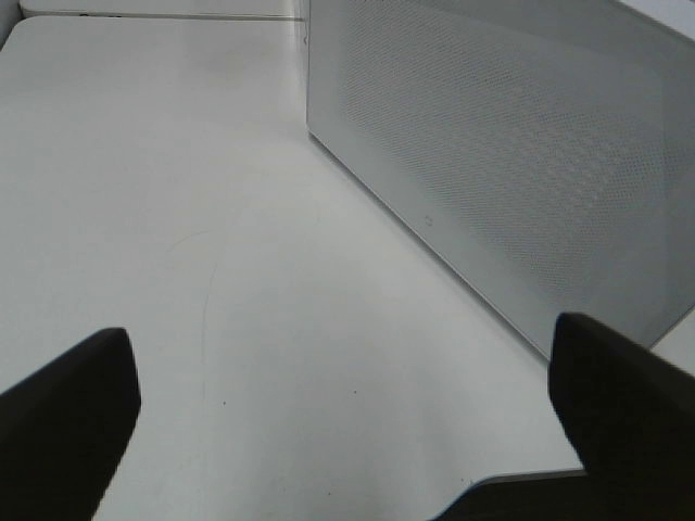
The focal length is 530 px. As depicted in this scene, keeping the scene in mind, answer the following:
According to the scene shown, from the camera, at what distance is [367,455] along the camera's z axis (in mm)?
340

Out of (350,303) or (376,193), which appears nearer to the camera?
(350,303)

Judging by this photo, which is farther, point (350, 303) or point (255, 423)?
point (350, 303)

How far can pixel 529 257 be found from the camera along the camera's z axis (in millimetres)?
358

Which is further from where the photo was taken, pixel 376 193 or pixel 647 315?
pixel 376 193

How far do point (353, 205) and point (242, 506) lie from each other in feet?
0.86

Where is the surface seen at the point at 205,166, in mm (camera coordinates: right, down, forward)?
(-135, -68, 518)

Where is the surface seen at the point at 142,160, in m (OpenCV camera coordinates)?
(-0.197, -0.074, 0.523)

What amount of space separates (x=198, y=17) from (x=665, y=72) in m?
0.63

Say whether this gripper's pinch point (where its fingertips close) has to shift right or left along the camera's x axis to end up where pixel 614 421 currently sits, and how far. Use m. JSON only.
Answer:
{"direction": "right", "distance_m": 0.049}

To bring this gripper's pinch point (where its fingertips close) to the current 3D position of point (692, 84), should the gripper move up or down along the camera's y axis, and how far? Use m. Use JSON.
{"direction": "up", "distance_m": 0.097}

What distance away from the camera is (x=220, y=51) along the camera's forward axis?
0.66 meters

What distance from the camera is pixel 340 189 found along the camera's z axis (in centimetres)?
50.1

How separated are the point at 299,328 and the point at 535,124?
21.6 cm

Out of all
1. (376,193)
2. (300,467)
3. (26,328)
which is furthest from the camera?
(376,193)

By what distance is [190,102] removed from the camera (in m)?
0.59

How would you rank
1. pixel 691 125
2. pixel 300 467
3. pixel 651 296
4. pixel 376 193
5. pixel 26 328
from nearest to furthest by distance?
pixel 691 125 → pixel 651 296 → pixel 300 467 → pixel 26 328 → pixel 376 193

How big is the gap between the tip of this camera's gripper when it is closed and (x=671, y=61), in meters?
0.21

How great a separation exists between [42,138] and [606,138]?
51.4 centimetres

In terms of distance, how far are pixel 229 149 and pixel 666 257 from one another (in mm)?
395

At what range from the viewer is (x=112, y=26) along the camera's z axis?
0.69 m

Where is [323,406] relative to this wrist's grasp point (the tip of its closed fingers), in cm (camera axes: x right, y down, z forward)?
(-1.5, 8.2, 24.0)

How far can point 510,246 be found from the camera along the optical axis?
0.37 metres

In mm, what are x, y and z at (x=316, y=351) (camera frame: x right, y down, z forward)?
(-21, 83, 389)

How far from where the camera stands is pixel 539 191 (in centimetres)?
32.6

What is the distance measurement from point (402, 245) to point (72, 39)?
20.06 inches

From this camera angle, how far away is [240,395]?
364mm
